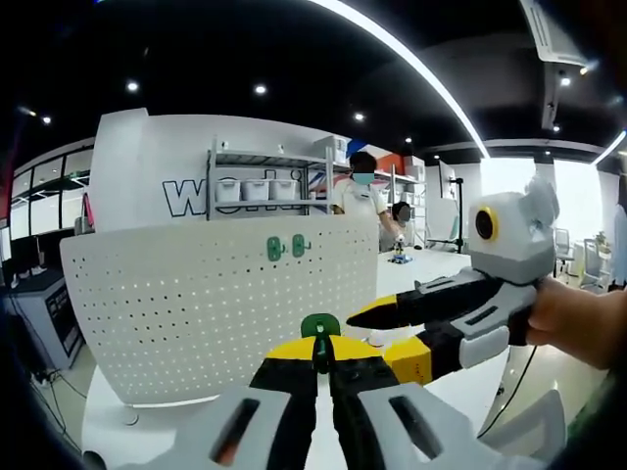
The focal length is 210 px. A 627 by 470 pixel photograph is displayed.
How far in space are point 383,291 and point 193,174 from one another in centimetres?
252.3

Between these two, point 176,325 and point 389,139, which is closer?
point 176,325

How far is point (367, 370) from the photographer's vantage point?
0.066 m

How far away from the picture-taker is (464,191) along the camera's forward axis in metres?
4.451

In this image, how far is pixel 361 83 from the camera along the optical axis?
2.211m

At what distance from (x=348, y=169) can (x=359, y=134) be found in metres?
1.178

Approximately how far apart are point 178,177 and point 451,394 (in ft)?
9.642

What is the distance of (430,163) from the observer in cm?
485.9

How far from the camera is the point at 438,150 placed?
4.258 meters

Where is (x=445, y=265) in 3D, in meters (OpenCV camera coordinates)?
(0.900, 0.186, 1.274)

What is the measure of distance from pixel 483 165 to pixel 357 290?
19.258 ft

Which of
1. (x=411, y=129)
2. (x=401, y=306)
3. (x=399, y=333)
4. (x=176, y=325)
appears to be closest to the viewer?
(x=401, y=306)

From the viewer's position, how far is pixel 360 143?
3798mm

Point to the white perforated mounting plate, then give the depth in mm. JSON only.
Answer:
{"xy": [216, 304], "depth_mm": 313}

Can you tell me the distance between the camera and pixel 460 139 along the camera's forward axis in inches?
142.30

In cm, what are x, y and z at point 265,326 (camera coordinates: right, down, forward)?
(-10.6, 17.0, 37.2)

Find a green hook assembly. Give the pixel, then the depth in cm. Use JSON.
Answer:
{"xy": [320, 328], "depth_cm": 12.3}

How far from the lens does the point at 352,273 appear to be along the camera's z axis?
494mm

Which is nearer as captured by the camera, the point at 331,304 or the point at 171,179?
the point at 331,304
